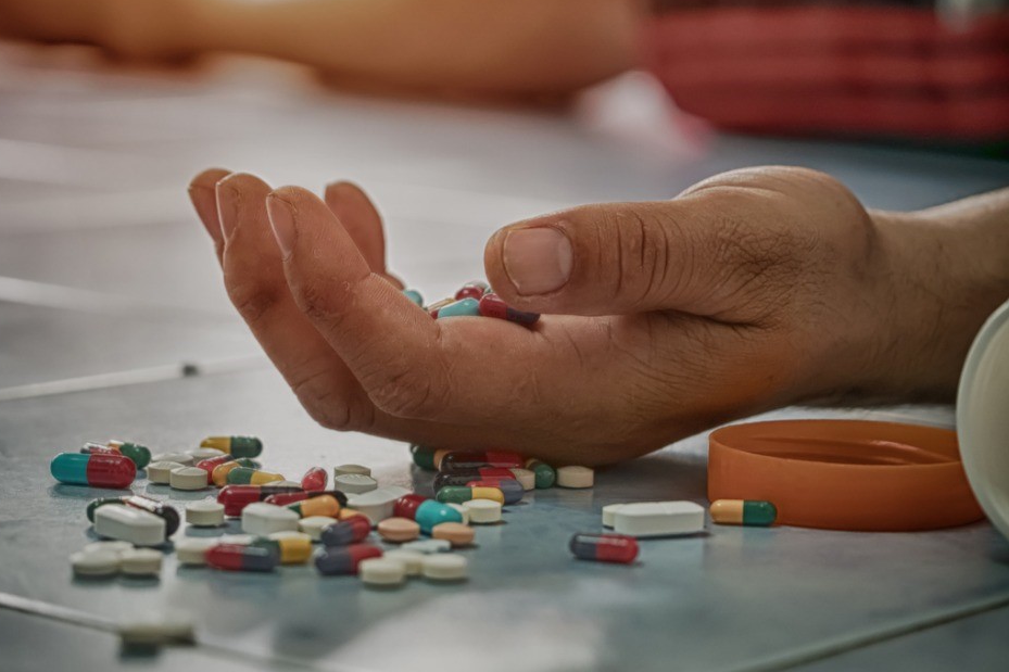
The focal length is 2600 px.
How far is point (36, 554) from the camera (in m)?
0.48
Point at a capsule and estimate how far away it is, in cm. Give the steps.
Location: (139, 505)
Endpoints: (91, 501), (177, 516)
Apparent size = sqrt((177 - 91)**2 + (516 - 501)**2) = 87 px
Actual size ~ 1.7 cm
Distance = focal length * actual size / apparent size = 2600 * 1.7 / 87 = 50.8 cm
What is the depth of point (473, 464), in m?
0.54
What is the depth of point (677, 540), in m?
0.50
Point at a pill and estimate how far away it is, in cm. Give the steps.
Location: (659, 519)
Endpoints: (616, 520), (703, 517)
Apparent size = sqrt((703 - 616)**2 + (520 - 517)**2) = 87 px
Actual size ~ 1.7 cm
Distance = focal length * actual size / apparent size = 2600 * 1.7 / 87 = 50.8 cm
